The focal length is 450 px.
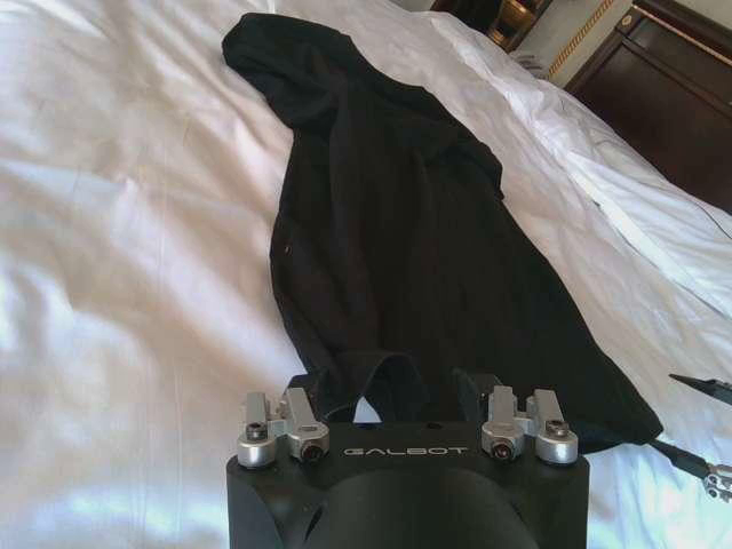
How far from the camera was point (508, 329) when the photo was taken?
0.45 m

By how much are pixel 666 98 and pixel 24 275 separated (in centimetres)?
237.3

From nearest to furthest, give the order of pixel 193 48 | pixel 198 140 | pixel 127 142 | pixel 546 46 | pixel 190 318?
pixel 190 318 → pixel 127 142 → pixel 198 140 → pixel 193 48 → pixel 546 46

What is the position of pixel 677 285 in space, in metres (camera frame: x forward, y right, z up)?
(0.930, 0.646, -0.008)

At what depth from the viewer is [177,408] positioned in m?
0.23

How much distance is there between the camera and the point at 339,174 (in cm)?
44.0

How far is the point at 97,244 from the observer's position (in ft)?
0.90

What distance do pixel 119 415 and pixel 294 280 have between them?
0.15 metres

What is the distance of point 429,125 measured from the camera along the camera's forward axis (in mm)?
710

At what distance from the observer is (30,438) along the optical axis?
19.1 centimetres

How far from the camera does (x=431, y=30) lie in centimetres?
160.9

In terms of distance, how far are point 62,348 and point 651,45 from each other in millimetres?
2536

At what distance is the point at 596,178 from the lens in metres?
1.10

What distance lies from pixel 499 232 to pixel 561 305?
0.396 feet

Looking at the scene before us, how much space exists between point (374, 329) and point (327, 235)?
0.333 ft

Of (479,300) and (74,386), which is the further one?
(479,300)

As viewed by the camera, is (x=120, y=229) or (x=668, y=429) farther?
(x=668, y=429)

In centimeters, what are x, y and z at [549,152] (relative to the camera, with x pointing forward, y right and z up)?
(120.1, 48.8, 34.5)

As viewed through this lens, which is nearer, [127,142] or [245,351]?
[245,351]

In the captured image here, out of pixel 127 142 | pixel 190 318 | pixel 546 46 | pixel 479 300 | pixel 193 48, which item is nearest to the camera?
pixel 190 318

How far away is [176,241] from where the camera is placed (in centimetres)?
30.4

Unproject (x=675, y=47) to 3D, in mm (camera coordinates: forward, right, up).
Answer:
(1922, 1325, 1007)

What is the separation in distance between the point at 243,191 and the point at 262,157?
64 mm
